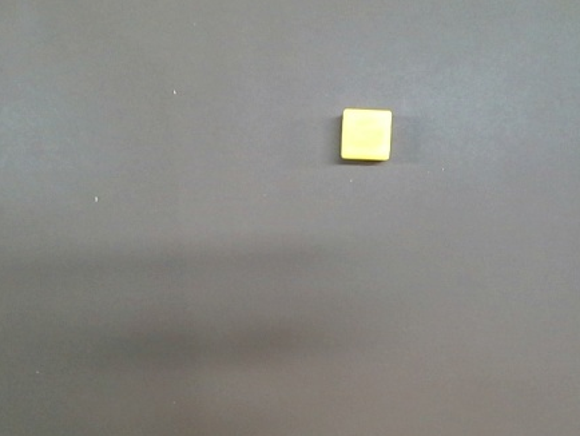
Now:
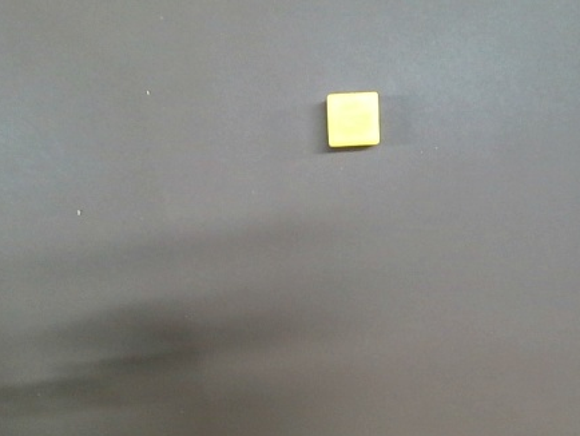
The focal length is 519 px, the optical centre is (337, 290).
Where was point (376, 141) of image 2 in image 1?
[386, 157]
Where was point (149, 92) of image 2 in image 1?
[175, 92]
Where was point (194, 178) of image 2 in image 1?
[210, 177]
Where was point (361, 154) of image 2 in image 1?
[371, 168]
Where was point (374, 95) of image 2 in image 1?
[388, 114]
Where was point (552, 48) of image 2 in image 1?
[560, 86]
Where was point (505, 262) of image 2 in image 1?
[500, 285]
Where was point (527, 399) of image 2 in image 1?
[511, 420]
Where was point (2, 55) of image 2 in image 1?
[41, 45]
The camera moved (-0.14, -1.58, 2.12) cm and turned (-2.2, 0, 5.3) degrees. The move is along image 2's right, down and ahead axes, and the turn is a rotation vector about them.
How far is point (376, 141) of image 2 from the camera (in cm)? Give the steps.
In image 1: (386, 157)
Lens distortion: small
With the camera's turn undone = (386, 157) rotated by (2.2, 0, -5.3) degrees = (373, 132)
Disparity in y = 132 - 141 = -9 px, too small to triangulate
Estimated depth ≈ 51.9 cm
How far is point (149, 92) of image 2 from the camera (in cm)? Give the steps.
In image 1: (175, 92)
Lens distortion: small
With the camera's turn undone = (175, 92) rotated by (2.2, 0, -5.3) degrees = (154, 85)
Disparity in y = 85 - 92 = -7 px, too small to triangulate
Estimated depth ≈ 54.5 cm
